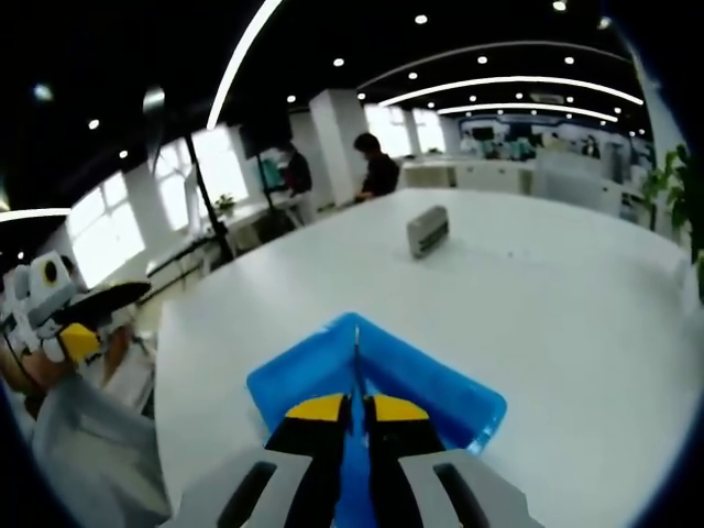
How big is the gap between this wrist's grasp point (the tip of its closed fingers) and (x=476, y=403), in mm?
79

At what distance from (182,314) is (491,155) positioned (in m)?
5.445

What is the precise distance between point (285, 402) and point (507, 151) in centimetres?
531.7

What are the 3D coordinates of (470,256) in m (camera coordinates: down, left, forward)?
(-0.044, -0.205, 0.379)

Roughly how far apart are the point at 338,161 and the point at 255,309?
3769 mm

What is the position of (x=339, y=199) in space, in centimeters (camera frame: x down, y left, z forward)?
(-148.8, 29.1, 405.2)

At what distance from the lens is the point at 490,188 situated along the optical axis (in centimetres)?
200.7

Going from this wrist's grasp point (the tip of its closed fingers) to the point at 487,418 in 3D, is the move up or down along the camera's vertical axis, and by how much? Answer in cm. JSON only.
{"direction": "down", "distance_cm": 2.6}

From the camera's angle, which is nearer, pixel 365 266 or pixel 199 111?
pixel 365 266

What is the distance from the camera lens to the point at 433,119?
5.095 metres

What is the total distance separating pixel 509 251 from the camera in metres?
0.363

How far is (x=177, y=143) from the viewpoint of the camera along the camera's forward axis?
254.0cm

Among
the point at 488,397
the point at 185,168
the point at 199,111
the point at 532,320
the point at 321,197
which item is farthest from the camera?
the point at 321,197

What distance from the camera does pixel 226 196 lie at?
8.365 feet

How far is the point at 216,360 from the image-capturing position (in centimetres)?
28.1

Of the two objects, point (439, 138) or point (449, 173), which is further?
point (439, 138)

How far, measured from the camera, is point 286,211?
7.191 ft

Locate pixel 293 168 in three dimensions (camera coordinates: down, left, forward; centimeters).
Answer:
(-119.2, 65.7, 220.0)

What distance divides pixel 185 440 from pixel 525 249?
600 mm

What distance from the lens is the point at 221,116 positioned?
275.3 centimetres

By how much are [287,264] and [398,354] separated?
0.416 metres

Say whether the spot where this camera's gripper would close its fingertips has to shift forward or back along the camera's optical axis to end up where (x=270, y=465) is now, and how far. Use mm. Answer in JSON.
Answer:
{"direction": "back", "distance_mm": 80}

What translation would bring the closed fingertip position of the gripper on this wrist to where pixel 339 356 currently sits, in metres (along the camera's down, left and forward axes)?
(0.015, 0.020, 0.104)

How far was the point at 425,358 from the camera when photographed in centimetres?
15.9

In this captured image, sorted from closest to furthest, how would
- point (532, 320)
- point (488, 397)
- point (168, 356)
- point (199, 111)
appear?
point (488, 397) < point (532, 320) < point (168, 356) < point (199, 111)

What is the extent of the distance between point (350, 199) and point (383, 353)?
3925 millimetres

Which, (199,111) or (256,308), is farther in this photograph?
(199,111)
